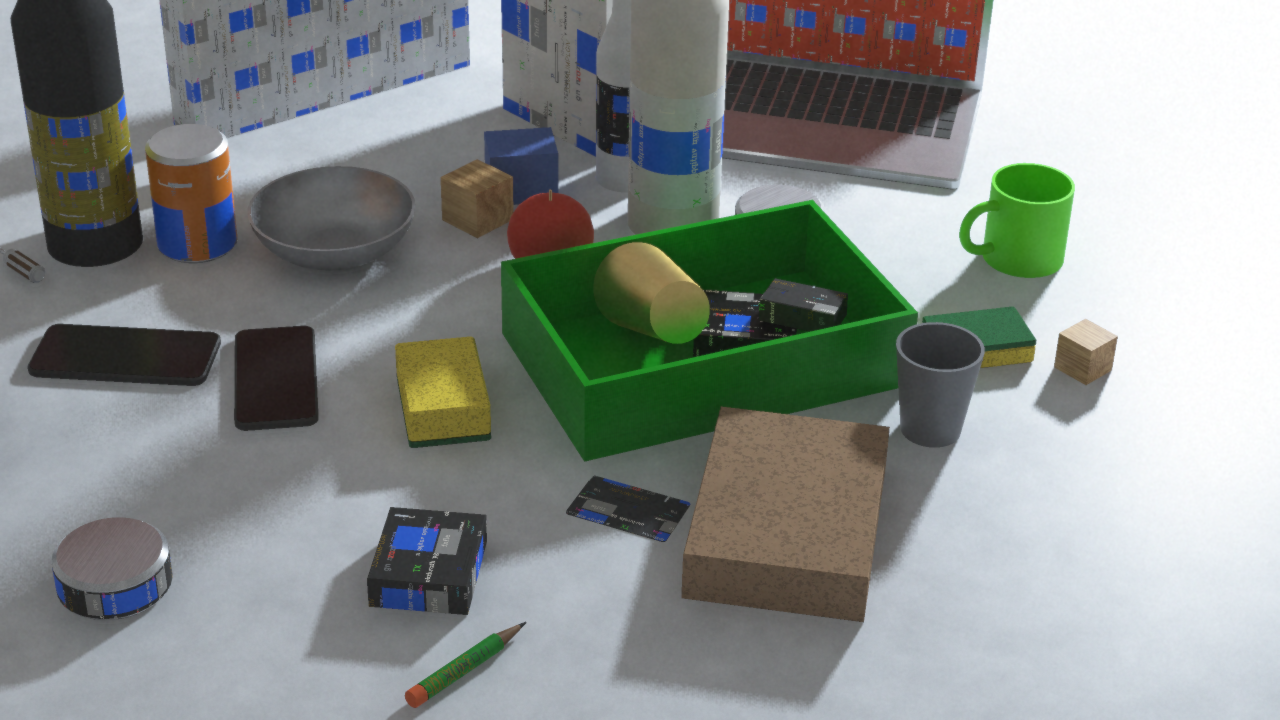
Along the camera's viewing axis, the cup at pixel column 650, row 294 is 1.79m out.
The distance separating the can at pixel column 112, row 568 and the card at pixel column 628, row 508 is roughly 0.40m.
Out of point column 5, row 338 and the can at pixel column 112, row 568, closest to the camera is the can at pixel column 112, row 568.
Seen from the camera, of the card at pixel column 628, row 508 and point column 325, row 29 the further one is point column 325, row 29.
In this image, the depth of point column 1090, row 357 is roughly 1.84m.
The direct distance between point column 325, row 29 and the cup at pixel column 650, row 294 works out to 0.59m.
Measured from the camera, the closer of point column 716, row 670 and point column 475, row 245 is point column 716, row 670.
